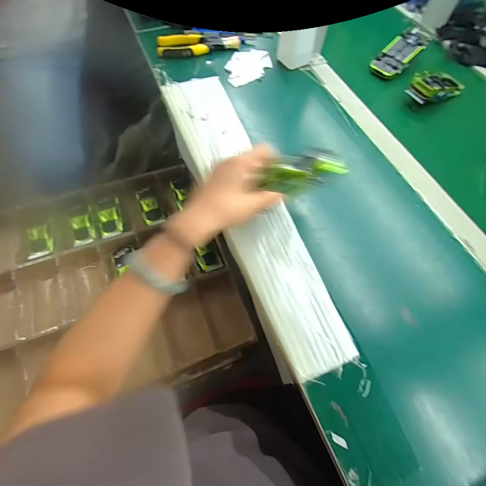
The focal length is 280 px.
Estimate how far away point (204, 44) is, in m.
0.580
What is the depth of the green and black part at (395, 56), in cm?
58.8
